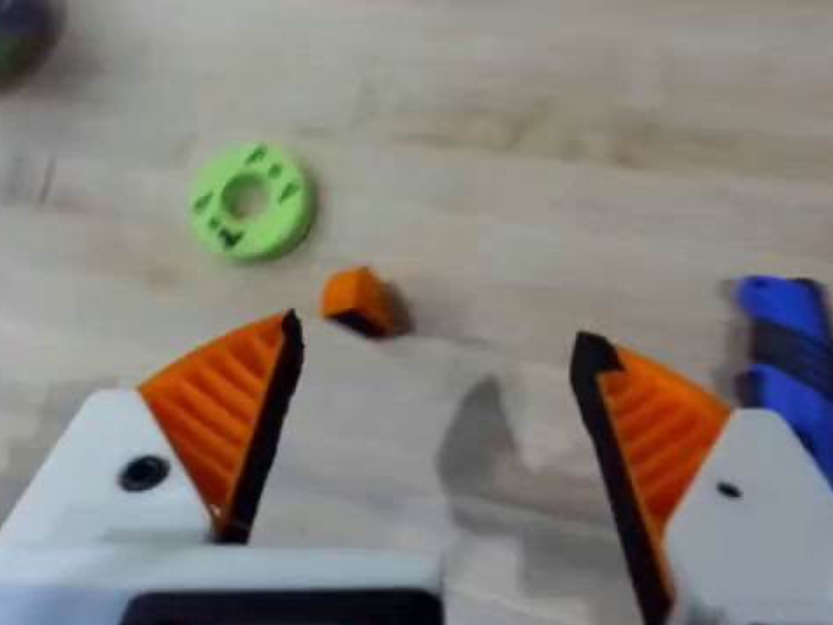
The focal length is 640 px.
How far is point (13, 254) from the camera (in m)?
0.497
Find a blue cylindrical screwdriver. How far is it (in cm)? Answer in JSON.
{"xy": [800, 379], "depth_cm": 33.3}
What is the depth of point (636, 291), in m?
0.396
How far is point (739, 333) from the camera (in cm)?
37.8
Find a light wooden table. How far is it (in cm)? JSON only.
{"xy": [564, 158], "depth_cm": 42.6}
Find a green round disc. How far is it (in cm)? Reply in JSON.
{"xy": [251, 200], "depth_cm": 46.1}
